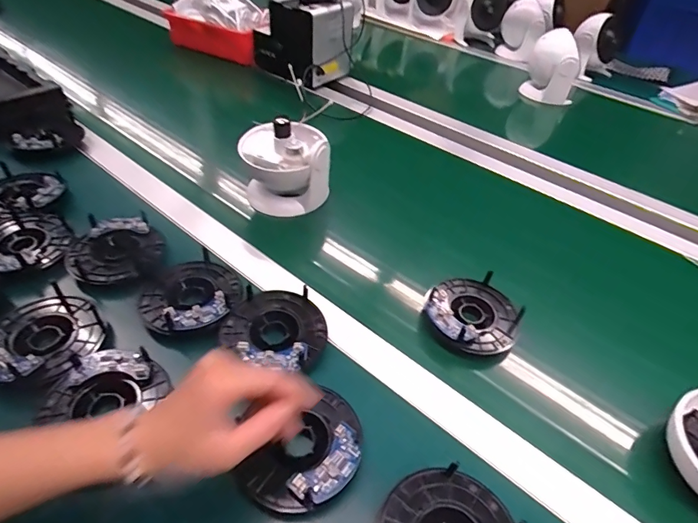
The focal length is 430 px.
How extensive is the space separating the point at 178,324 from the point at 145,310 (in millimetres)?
51

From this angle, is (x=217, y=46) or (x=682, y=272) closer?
(x=682, y=272)

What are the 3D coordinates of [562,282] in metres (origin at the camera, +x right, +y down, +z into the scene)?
(0.459, 0.046, 0.931)

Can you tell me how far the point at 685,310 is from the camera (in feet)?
2.571

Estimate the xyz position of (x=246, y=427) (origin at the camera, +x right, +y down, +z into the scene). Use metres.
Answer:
(-0.066, 0.107, 0.277)

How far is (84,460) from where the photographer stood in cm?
26.2

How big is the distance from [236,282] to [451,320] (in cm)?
23.6

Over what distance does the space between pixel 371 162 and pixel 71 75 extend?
72.5cm

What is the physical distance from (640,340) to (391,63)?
3.383 ft

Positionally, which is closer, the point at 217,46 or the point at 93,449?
the point at 93,449

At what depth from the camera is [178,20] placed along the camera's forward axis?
0.937m

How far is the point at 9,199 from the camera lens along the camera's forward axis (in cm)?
55.3

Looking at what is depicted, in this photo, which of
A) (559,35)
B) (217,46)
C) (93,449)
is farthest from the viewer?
(217,46)

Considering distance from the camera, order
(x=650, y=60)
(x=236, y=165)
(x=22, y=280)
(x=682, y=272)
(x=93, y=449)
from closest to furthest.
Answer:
(x=93, y=449) → (x=22, y=280) → (x=682, y=272) → (x=236, y=165) → (x=650, y=60)

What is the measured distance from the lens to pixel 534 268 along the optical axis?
0.965 metres

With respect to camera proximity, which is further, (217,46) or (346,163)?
(217,46)

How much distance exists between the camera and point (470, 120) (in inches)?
53.00

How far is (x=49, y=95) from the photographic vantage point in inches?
28.17

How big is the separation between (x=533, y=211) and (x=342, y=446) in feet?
2.549

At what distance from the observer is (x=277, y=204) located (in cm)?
61.1

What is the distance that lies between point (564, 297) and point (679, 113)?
50.9cm

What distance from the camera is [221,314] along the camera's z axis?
0.435m

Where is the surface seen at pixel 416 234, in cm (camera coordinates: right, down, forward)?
(16.1, -6.4, 103.1)
